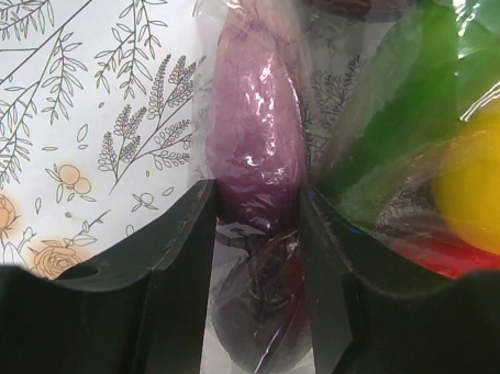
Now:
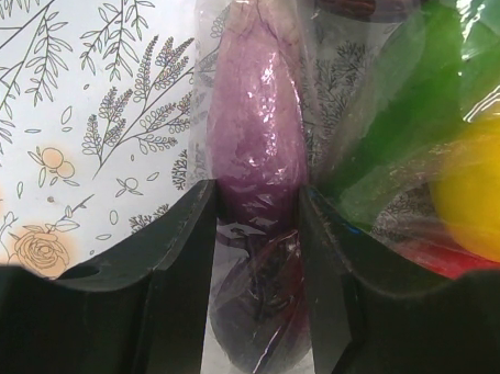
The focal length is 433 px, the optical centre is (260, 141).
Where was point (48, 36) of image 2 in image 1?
[63, 57]
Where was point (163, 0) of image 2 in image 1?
[175, 19]
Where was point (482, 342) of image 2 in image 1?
on the gripper
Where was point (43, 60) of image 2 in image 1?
[58, 80]
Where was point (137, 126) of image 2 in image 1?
[152, 143]
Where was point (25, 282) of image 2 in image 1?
on the gripper
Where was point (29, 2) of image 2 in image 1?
[44, 24]
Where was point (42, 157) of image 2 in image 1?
[59, 174]
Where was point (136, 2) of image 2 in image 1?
[149, 22]
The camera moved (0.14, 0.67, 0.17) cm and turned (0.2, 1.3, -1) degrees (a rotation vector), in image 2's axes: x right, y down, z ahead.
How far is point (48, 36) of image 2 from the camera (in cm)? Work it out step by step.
In image 1: (63, 57)
Lens distortion: small
Without the rotation = (63, 57) rotated by (-0.2, -1.3, 1) degrees = (53, 54)
Shift in y = 54 - 36 = 18 px
Pixels from centre = 54 - 141 = -87 px
Depth = (focal length * move down - pixels from centre * move ahead) / shift = (433 * 0.67 - (-87) * 0.17) / 18 = (290.11 - (-14.79)) / 18 = 304.9 / 18 = 16.9 cm
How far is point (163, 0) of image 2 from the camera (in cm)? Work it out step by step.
In image 1: (175, 19)
Lens distortion: small
Without the rotation = (175, 19) rotated by (-0.2, -1.3, 1) degrees = (167, 19)
Shift in y = 19 - 0 = 19 px
Pixels from centre = 19 - 141 = -122 px
Depth = (focal length * move down - pixels from centre * move ahead) / shift = (433 * 0.67 - (-122) * 0.17) / 19 = (290.11 - (-20.74)) / 19 = 310.85 / 19 = 16.4 cm
